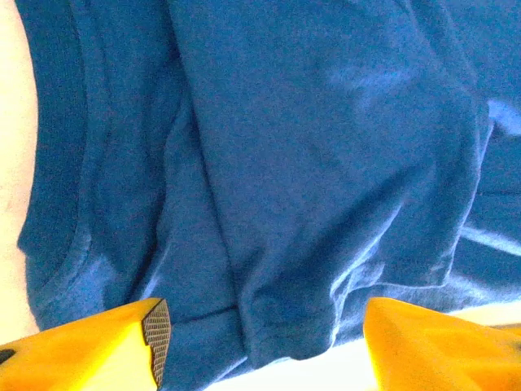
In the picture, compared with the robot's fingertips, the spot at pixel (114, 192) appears higher.
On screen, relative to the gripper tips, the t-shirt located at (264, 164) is higher.
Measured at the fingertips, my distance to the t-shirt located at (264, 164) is 7.7 centimeters.
